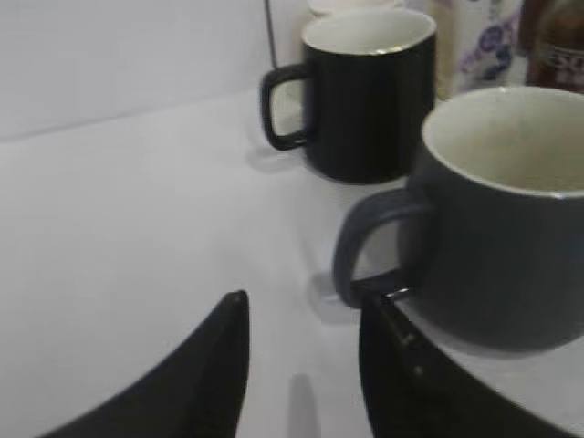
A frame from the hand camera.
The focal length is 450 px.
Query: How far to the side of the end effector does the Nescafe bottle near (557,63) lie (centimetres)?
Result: Looks like 15.8 centimetres right.
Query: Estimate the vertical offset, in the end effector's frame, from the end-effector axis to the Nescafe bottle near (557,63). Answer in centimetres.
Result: Go 5.7 centimetres up.
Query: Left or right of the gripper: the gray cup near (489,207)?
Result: Right, judging by the image.
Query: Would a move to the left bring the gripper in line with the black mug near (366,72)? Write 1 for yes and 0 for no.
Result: 0
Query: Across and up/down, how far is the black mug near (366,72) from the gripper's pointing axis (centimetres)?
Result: You'd move 3.7 centimetres right and 5.5 centimetres up.
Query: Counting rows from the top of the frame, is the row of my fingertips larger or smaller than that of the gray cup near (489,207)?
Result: The row number is larger for the fingertips.
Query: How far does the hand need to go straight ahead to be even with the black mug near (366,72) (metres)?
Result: Roughly 0.159 metres.
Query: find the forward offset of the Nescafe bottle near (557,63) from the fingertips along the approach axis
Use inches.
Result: Looks like 7.5 inches.
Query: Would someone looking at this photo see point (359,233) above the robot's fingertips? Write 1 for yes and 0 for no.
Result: 1.
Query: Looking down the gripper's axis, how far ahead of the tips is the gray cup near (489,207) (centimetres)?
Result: That'd be 4.3 centimetres.
